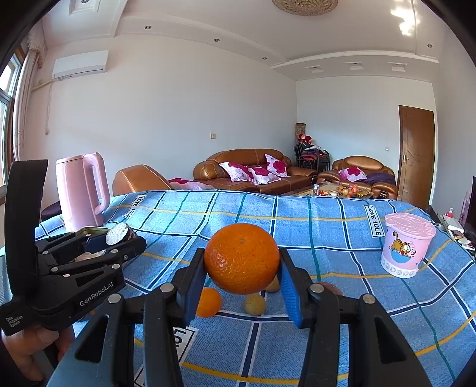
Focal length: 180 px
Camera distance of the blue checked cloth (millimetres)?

334 millimeters

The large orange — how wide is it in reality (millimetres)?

45 millimeters

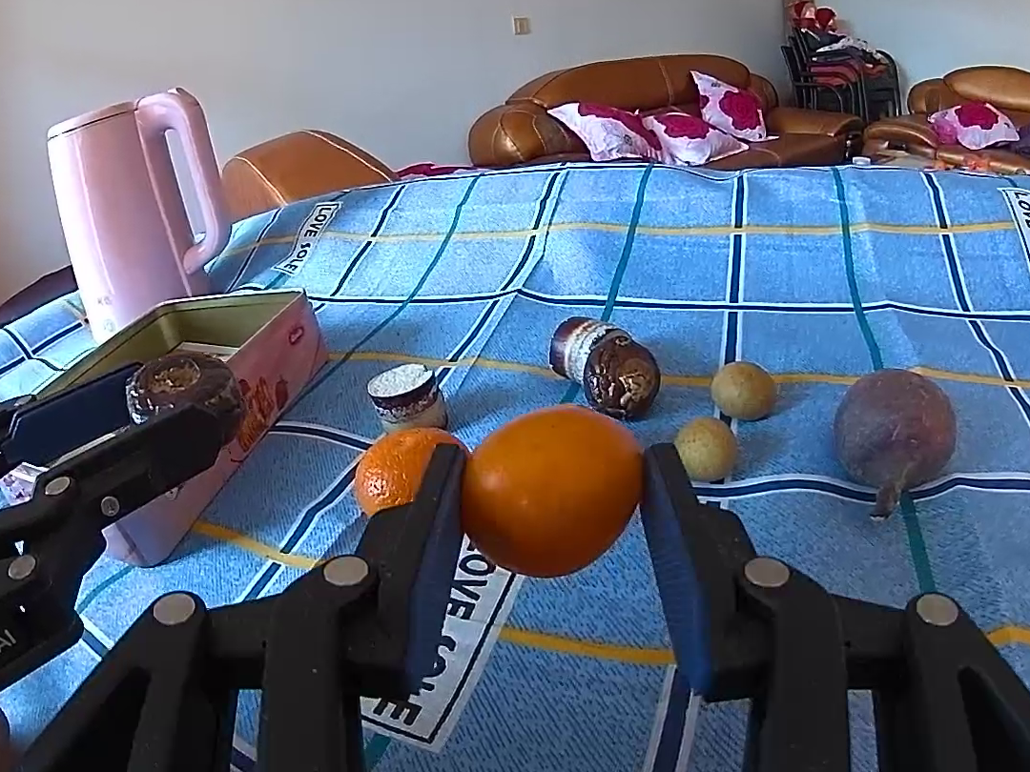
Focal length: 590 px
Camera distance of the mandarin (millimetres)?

202 millimeters

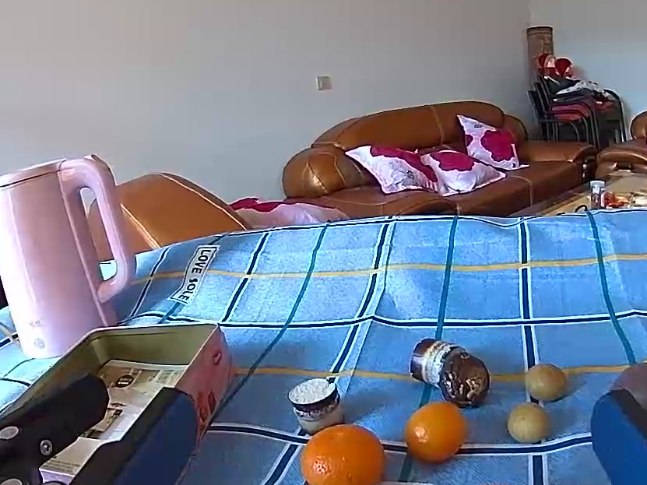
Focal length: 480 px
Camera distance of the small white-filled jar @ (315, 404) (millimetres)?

295 millimeters

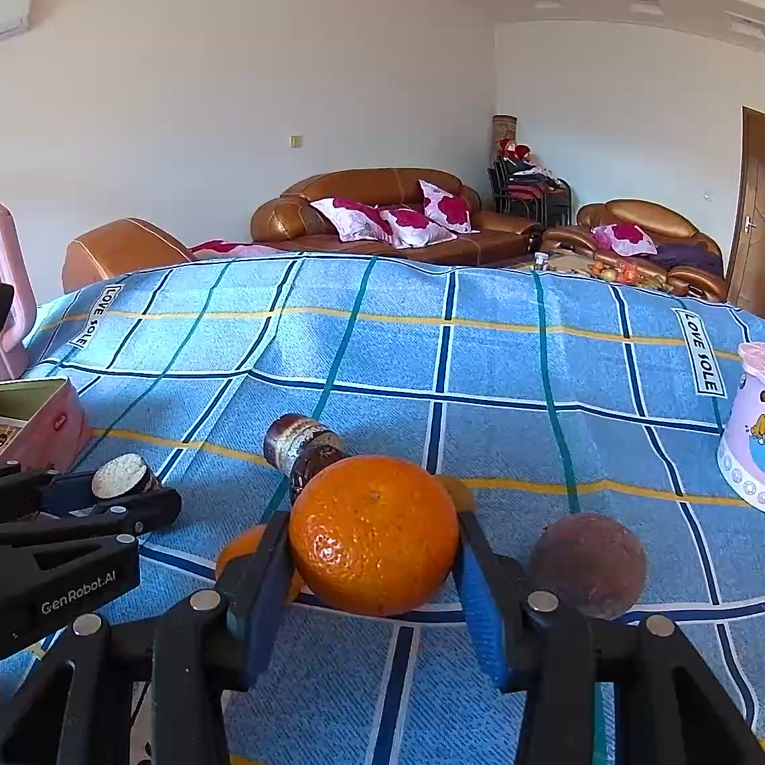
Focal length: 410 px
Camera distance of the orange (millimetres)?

98 millimeters

